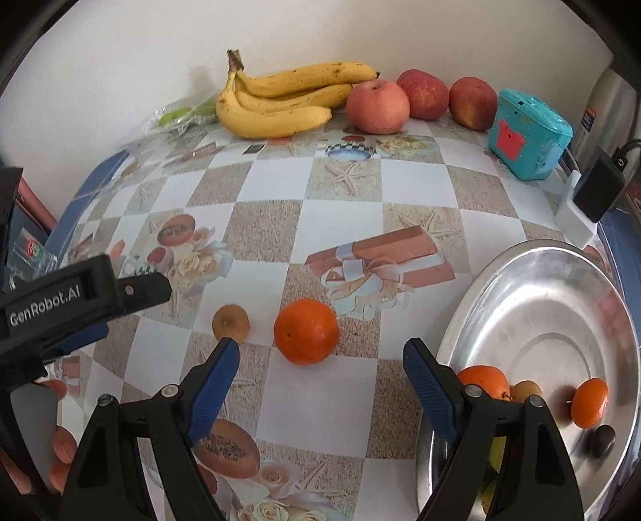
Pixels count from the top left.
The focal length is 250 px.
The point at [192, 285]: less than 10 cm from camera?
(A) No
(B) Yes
(A) No
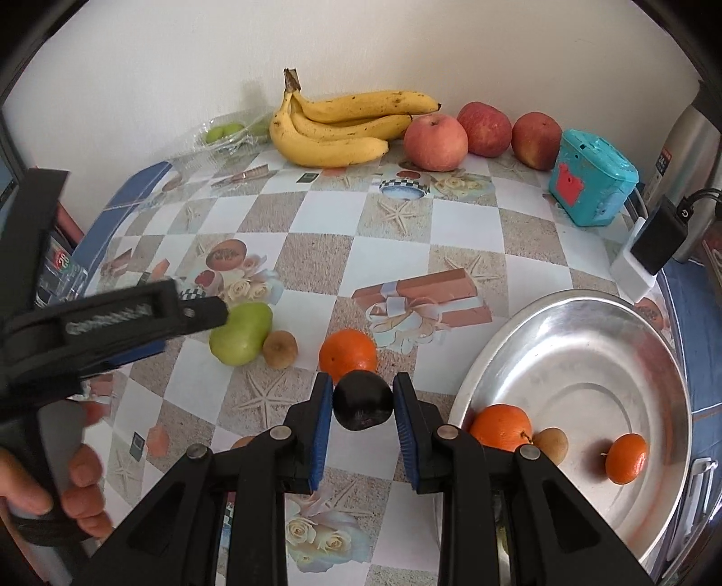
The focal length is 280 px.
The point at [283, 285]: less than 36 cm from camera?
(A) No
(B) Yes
(B) Yes
